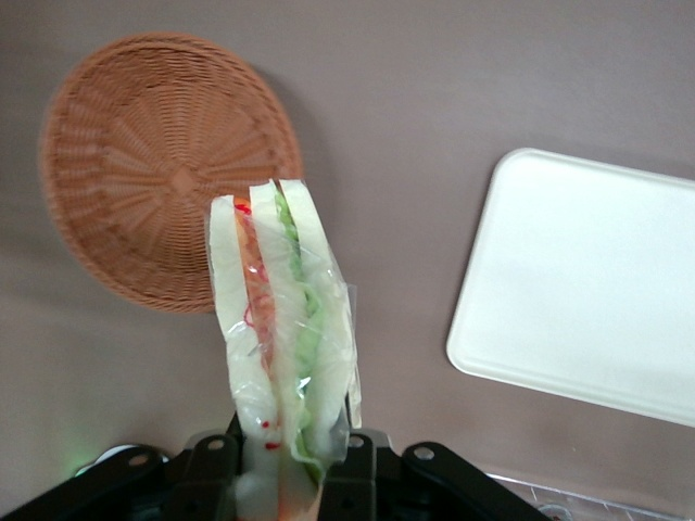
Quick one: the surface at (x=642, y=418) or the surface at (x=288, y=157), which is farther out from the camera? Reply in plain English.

The surface at (x=642, y=418) is the farther one.

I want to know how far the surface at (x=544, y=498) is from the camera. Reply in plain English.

Around 54.1cm.

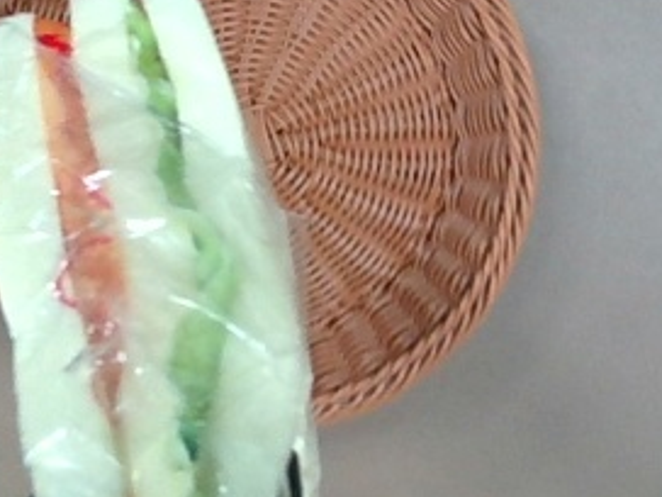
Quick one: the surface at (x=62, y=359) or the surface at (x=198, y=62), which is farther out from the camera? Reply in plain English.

The surface at (x=198, y=62) is the farther one.

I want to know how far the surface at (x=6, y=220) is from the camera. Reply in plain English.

Around 12.7cm.

